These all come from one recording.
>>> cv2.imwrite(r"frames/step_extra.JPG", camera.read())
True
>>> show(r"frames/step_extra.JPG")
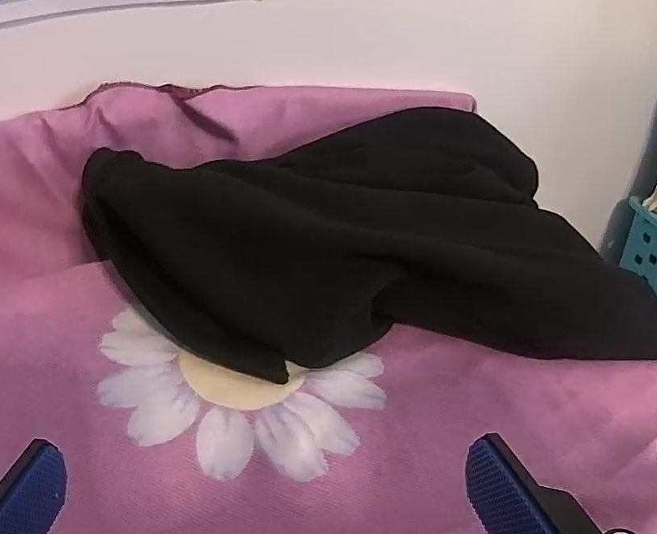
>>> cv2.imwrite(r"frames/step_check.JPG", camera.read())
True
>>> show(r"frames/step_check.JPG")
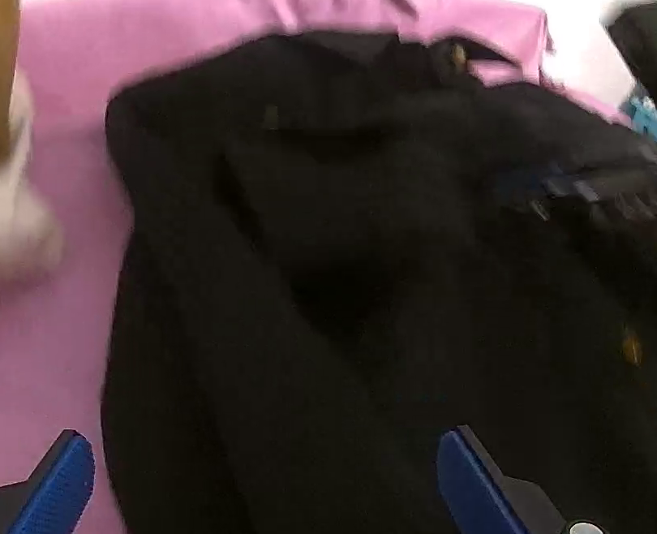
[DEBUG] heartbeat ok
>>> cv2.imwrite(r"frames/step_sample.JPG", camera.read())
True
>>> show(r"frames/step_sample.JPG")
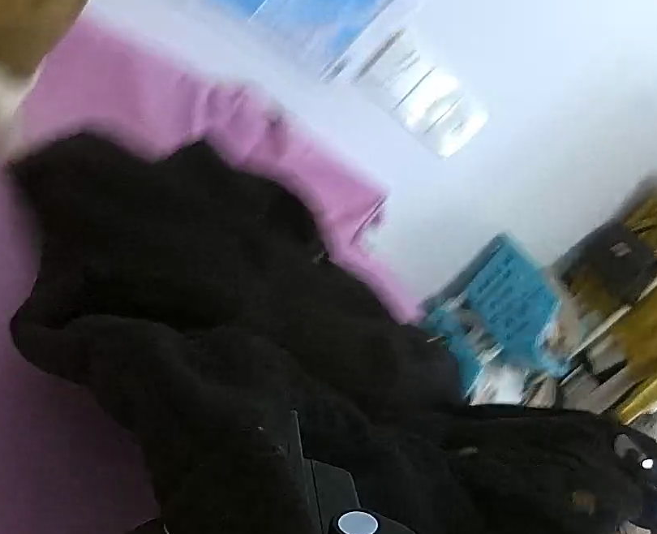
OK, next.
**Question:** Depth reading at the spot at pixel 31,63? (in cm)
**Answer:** 27.4 cm

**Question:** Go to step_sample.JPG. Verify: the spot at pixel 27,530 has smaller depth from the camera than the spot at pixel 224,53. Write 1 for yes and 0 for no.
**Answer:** 1

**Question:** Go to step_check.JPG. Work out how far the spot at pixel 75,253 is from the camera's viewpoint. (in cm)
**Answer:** 22.2 cm

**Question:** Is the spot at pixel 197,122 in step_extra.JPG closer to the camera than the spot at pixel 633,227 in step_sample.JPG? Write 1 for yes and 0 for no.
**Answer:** 1

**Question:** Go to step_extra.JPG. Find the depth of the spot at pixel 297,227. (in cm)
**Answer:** 25.5 cm

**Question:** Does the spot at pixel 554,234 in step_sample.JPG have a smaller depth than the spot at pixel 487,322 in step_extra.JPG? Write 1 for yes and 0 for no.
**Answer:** 0

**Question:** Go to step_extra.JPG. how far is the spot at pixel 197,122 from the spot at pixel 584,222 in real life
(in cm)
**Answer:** 54.1 cm

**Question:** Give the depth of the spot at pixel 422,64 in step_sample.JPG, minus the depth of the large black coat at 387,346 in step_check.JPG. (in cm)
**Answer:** 48.4 cm

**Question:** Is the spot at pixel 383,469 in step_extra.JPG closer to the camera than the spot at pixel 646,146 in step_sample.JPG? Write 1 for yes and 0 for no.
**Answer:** 1

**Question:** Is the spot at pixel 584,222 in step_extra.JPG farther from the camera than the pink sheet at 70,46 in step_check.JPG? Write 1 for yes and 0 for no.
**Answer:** 1

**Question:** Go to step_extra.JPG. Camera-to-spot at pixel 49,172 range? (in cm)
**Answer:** 29.9 cm

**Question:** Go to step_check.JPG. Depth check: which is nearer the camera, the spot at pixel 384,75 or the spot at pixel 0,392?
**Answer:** the spot at pixel 0,392

